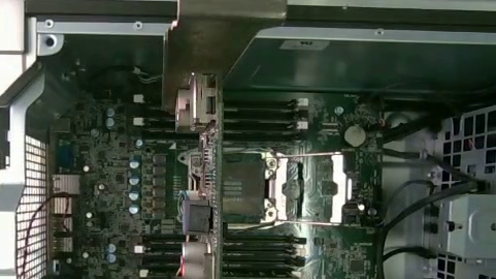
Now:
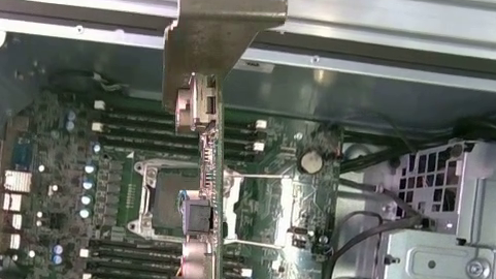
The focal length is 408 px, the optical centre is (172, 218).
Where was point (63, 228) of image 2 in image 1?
[113, 227]
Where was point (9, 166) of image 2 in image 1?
[54, 170]
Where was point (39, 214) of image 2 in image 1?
[89, 215]
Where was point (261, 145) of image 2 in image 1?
[304, 123]
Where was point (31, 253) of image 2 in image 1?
[85, 254]
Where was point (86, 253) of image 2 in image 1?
[140, 249]
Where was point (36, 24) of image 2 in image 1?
[94, 23]
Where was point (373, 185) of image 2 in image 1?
[416, 152]
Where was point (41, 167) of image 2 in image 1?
[86, 168]
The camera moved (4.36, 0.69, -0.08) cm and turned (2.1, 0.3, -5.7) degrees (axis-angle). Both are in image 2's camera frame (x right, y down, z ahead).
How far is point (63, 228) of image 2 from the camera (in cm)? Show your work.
Match in image 1: (113, 227)
Lens distortion: small
Without the rotation = (113, 227) rotated by (-2.1, -0.3, 5.7) degrees = (109, 236)
Parallax in x = 109 − 63 = 46 px
Pixels from centre = 109 − 172 = -63 px
Depth = (focal length × move right − pixels from centre × move ahead) / parallax = (408 × 4.36 − (-63) × (-0.08)) / 46 = (1778.88 − 5.04) / 46 = 1773.84 / 46 = 38.6 cm
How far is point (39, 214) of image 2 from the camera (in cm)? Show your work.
Match in image 1: (89, 215)
Lens distortion: small
Without the rotation = (89, 215) rotated by (-2.1, -0.3, 5.7) degrees = (87, 222)
Parallax in x = 87 − 39 = 48 px
Pixels from centre = 87 − 172 = -85 px
Depth = (focal length × move right − pixels from centre × move ahead) / parallax = (408 × 4.36 − (-85) × (-0.08)) / 48 = (1778.88 − 6.8) / 48 = 1772.08 / 48 = 36.9 cm
